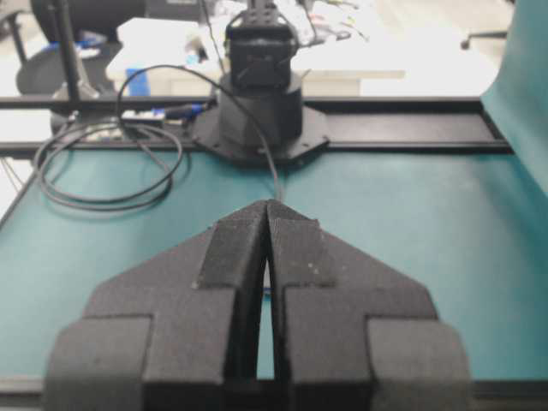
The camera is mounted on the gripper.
**Question:** Camera-wise, the spot at pixel 63,287 or the spot at pixel 157,109, which is closer?
**Answer:** the spot at pixel 63,287

